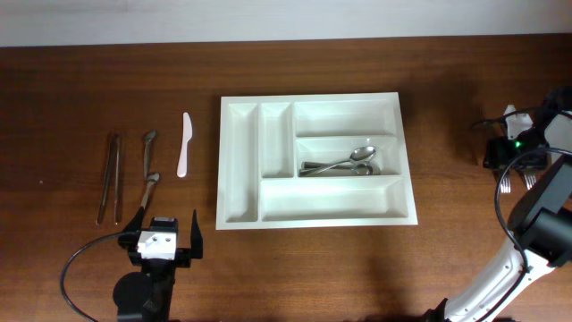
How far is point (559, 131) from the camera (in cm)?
65.6
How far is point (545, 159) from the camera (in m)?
0.85
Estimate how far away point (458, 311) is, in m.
0.66
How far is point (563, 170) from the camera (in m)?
0.53
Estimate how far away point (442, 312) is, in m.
0.70
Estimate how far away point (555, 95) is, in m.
0.79
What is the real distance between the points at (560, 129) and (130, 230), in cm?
73.7
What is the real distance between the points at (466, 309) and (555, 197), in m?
0.23
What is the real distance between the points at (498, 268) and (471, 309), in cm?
9.1
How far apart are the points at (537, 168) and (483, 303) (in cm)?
38.0
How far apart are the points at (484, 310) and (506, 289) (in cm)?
5.5
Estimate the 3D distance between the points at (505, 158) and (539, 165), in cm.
7.0
